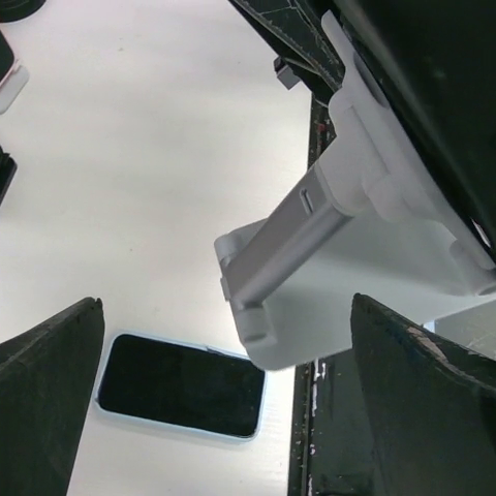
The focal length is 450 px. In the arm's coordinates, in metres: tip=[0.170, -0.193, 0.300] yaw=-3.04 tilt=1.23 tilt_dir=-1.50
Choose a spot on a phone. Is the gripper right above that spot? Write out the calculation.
Phone: at (177, 384)
Going straight down, the gripper lands at: (222, 313)
Gap right in the image ≈ -0.021 m
Gap up in the image ≈ -0.012 m
Image right, in the arm's axes = (cos(yaw), sin(yaw)) = (cos(-3.04), sin(-3.04)) = (-0.995, -0.101)
Image up, in the arm's axes = (-sin(yaw), cos(yaw)) = (0.101, -0.995)
Move = gap right × image right + gap up × image up = -0.021 × (-0.995, -0.101) + (-0.012) × (0.101, -0.995) = (0.020, 0.014) m
New position = tip + move = (0.170, -0.193) + (0.020, 0.014) = (0.190, -0.179) m
Length of the move = √(0.020² + 0.014²) = 0.024 m
Lined up (within 0.02 m)? 0.024 ≥ 0.02, so no
